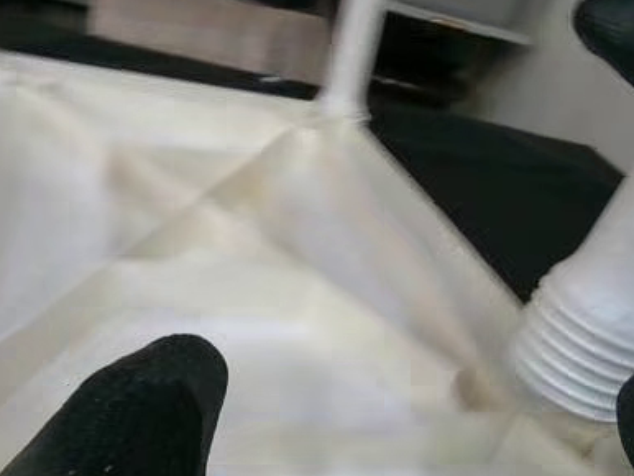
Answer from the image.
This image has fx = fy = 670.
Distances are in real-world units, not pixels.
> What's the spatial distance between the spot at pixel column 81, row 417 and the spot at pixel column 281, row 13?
101.4 cm
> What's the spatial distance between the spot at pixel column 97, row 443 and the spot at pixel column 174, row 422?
1.1 cm
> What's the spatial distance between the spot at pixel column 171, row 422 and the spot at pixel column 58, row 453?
1.3 cm
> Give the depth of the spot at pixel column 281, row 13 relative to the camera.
102.6 cm
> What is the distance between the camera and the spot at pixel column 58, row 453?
6.9 cm
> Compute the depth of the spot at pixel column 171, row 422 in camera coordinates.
7.9 cm
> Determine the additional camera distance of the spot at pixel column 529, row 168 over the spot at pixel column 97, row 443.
70.2 cm
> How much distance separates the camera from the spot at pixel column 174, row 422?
7.9 cm
